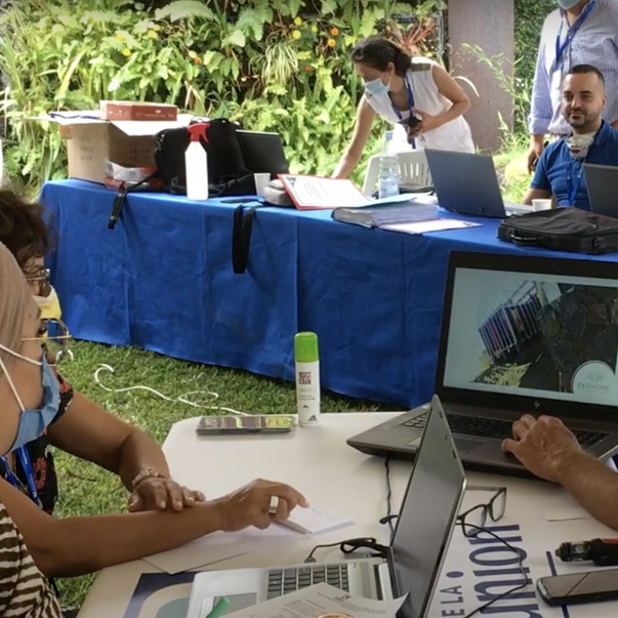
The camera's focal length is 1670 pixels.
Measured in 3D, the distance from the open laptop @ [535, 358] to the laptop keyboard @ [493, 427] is 0.11 meters.
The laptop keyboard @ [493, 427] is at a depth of 2.13 meters.
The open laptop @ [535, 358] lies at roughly 2.17 meters from the camera.
